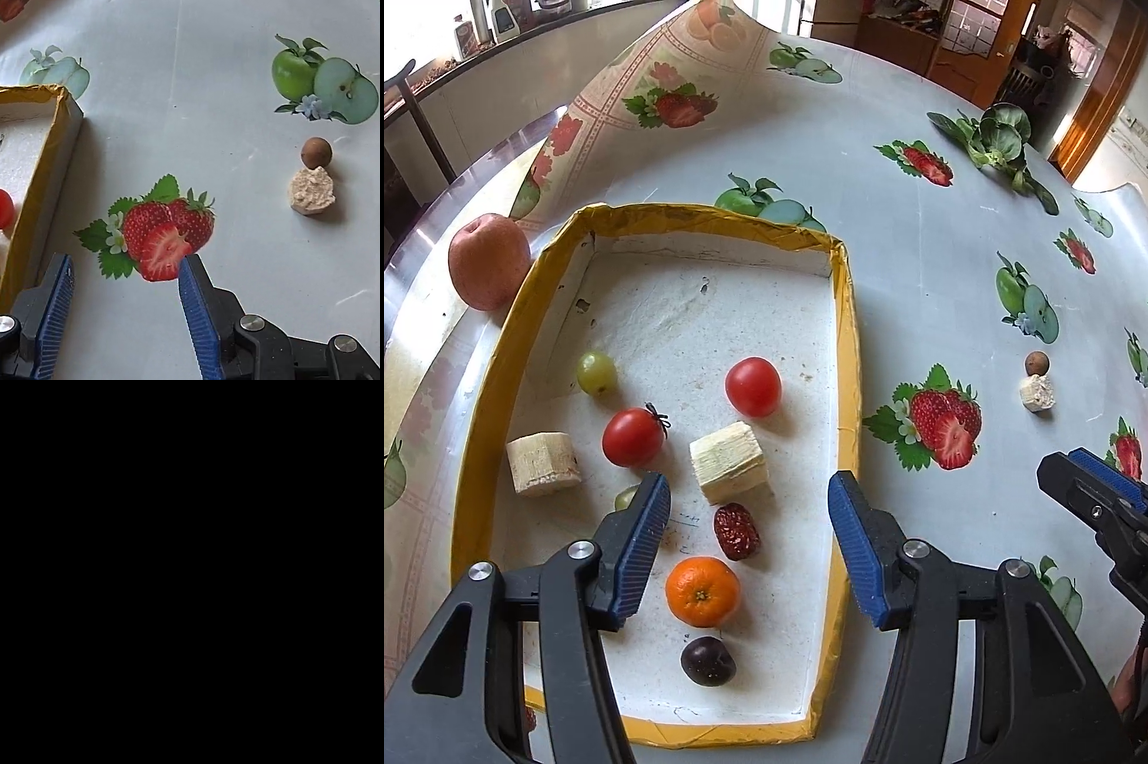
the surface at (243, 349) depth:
3.1 in
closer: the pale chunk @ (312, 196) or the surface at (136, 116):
the pale chunk @ (312, 196)
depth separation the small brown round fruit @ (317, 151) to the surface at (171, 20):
3.0 in
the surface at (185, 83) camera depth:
10.2 in
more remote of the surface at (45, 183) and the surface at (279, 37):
the surface at (279, 37)
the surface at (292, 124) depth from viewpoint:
9.1 in
